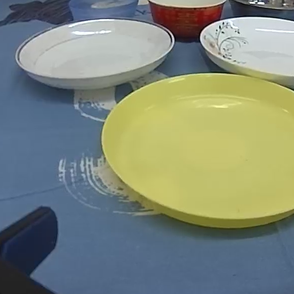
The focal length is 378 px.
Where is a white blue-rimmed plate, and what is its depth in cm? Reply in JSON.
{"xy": [94, 55], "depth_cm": 42.4}
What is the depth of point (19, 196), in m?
0.242
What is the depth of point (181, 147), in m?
0.290
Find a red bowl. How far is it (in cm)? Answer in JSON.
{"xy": [187, 11], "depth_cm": 44.2}
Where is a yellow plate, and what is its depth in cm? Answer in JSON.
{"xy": [222, 146], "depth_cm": 29.3}
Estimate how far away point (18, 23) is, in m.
0.565
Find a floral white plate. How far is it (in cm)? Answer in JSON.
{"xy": [278, 51], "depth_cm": 45.5}
